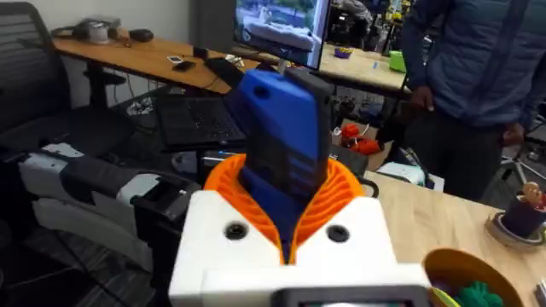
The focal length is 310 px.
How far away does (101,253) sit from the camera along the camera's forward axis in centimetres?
155.1

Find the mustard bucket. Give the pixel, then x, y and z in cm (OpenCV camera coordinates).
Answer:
(461, 269), at (31.8, 20.7, 53.7)

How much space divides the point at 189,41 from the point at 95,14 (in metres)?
1.457

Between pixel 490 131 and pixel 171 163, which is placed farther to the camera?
pixel 171 163

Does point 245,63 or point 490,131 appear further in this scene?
point 245,63

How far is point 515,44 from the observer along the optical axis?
3.512ft

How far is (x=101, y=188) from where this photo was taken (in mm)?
380

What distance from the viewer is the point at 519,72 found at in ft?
3.654

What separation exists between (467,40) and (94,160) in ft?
4.098

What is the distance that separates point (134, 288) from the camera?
143.0 centimetres

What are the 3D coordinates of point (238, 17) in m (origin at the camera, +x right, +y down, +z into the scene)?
(-0.225, -0.772, 1.828)

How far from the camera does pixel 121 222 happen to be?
388mm

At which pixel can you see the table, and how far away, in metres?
(426, 218), 0.763 metres

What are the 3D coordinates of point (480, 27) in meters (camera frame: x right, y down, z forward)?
(0.717, -0.428, 1.096)

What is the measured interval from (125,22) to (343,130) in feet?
8.002

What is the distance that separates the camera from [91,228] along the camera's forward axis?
1.356 feet

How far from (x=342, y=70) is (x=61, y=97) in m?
1.902

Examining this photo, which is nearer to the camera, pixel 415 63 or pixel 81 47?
pixel 415 63

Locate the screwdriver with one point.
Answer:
[281, 146]

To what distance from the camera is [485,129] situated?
1.242 meters
